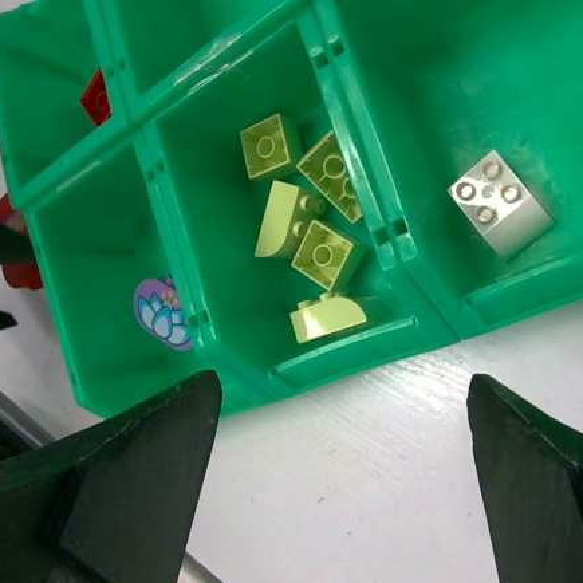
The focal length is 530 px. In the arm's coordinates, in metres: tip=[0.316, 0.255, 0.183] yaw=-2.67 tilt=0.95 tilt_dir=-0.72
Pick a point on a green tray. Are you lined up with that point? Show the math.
Green tray: pixel (568, 86)
Going straight down, the gripper lands at: (489, 346)
Error right in the image ≈ 0.042 m
Error up in the image ≈ 0.136 m
Image right, in the arm's axes = (cos(yaw), sin(yaw)) = (cos(-2.67), sin(-2.67)) = (-0.891, -0.454)
Image up, in the arm's axes = (-sin(yaw), cos(yaw)) = (0.454, -0.891)
Move = error right × image right + error up × image up = 0.042 × (-0.891, -0.454) + 0.136 × (0.454, -0.891) = (0.024, -0.140) m
Goal = tip + move = (0.316, 0.255) + (0.024, -0.140) = (0.340, 0.115) m
Length of the move = √(0.024² + (-0.140)²) = 0.142 m
Lined up (within 0.02 m)? 0.142 ≥ 0.02, so no
